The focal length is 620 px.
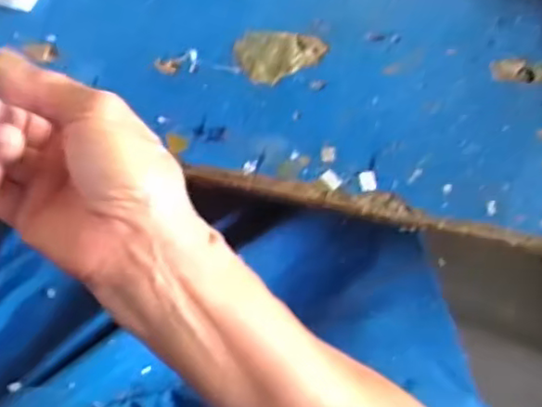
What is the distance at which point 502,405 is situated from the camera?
113.3 centimetres

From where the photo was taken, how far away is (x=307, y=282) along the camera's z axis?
43.2cm

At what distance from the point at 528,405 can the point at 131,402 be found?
935 mm

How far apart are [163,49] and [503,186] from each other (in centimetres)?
23.3

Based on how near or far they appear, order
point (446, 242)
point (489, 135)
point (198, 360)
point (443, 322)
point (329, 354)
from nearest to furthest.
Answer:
1. point (198, 360)
2. point (329, 354)
3. point (489, 135)
4. point (443, 322)
5. point (446, 242)

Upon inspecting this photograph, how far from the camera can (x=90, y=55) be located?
1.355 ft

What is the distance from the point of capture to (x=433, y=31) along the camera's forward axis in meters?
0.419

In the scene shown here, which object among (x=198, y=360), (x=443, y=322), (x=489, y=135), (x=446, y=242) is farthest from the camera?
(x=446, y=242)

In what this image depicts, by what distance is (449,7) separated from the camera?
16.80 inches

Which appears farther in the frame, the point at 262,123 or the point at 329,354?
the point at 262,123

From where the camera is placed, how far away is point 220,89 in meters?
0.400

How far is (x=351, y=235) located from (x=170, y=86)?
0.538 feet

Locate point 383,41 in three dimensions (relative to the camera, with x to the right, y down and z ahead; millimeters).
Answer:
(75, -108, 415)

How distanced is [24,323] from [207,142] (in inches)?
6.89

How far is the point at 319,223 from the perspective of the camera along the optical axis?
0.457 metres

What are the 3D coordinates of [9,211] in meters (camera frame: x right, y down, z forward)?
(-0.117, 0.004, 0.285)

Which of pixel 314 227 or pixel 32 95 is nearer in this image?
pixel 32 95

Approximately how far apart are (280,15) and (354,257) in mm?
175

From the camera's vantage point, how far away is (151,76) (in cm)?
40.5

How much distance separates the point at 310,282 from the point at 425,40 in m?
0.182

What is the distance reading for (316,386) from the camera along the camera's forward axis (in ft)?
0.877

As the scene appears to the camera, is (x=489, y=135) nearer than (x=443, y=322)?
Yes

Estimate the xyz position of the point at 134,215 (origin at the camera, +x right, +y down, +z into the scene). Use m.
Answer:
(-0.055, 0.005, 0.253)
